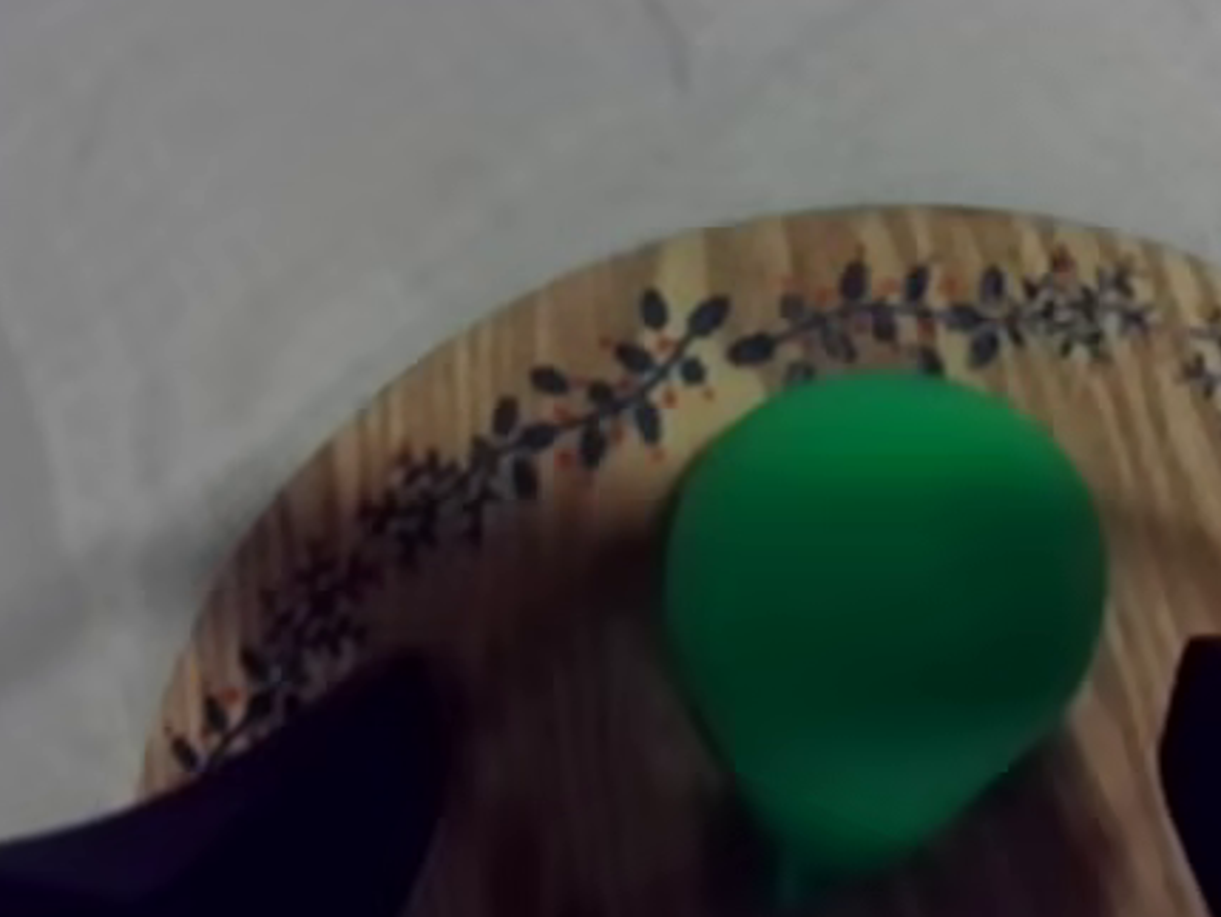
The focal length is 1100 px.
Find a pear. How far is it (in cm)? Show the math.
Location: (878, 608)
Endpoints: (690, 698), (1090, 501)
Apparent size = √((1090 - 690)² + (698 - 501)²) = 446 px
Actual size ≈ 7.3 cm
Depth = focal length · actual size / apparent size = 1100 · 7.3 / 446 = 18.0 cm
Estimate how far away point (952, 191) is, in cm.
23.3
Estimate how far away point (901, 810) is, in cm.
17.4
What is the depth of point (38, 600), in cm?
23.5
